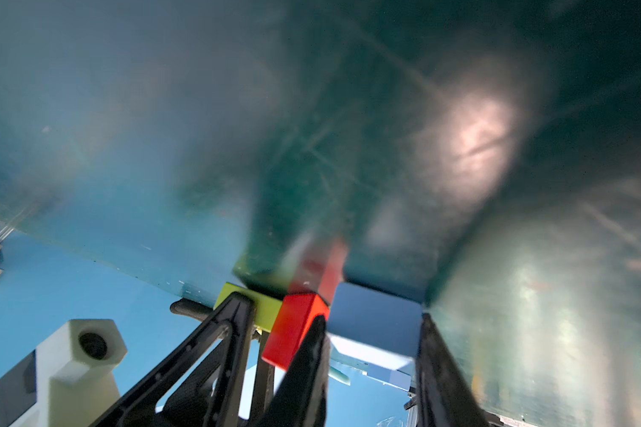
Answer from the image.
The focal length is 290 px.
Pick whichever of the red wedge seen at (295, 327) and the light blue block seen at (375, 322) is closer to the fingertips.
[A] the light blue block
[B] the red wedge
A
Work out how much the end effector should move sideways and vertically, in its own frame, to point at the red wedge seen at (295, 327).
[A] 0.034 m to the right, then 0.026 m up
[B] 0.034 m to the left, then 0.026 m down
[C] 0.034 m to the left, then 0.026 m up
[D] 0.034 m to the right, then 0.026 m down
B
